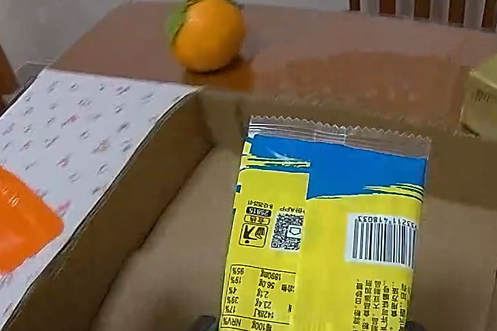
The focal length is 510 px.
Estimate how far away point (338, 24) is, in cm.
55.5
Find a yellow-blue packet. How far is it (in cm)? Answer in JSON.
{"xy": [321, 283], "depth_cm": 14.2}
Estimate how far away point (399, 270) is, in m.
0.14
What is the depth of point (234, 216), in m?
0.15
